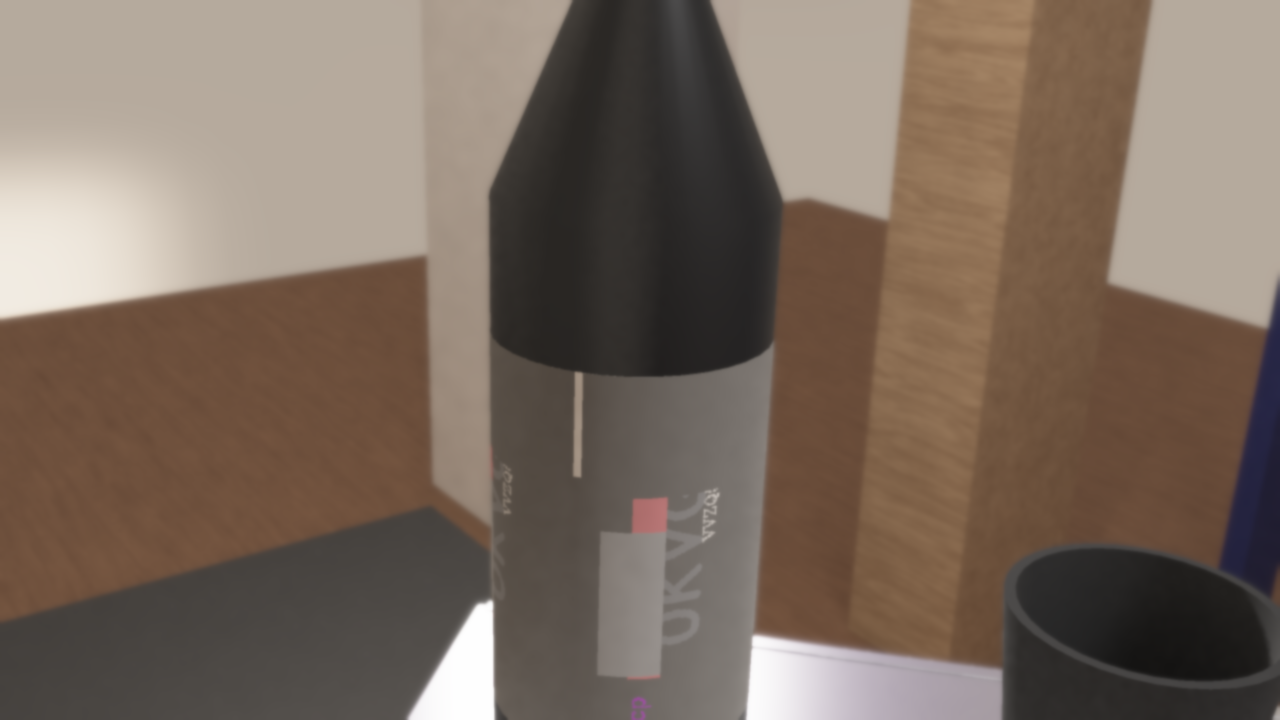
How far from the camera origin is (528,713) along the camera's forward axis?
13.97 inches

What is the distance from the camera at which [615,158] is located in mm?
300

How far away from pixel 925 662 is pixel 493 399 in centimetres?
21.6

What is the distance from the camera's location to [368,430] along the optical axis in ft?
11.981

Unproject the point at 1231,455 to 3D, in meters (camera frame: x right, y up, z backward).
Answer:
(1.676, -0.271, -3.676)

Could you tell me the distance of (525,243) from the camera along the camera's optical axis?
1.020ft

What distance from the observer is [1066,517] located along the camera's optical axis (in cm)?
262.0

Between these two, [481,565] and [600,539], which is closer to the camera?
[600,539]

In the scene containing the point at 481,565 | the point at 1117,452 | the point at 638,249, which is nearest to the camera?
the point at 638,249

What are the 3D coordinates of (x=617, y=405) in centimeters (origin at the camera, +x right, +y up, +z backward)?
(-0.5, -1.1, -31.4)

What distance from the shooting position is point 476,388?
304.7 centimetres

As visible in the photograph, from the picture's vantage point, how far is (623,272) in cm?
30.2

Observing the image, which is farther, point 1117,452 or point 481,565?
point 1117,452

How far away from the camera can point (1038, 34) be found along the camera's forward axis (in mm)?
2123

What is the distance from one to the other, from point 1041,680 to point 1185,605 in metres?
0.063

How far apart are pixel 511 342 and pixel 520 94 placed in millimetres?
2405

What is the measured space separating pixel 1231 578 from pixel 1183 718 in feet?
0.197

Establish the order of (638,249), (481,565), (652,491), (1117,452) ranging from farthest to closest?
(1117,452) > (481,565) > (652,491) > (638,249)

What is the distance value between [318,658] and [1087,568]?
2.805ft

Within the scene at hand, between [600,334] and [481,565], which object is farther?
[481,565]

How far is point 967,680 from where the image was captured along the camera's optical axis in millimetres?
460

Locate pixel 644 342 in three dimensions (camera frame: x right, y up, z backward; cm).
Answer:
(0.1, 0.4, -30.8)

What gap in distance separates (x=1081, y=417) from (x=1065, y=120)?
24.57 inches
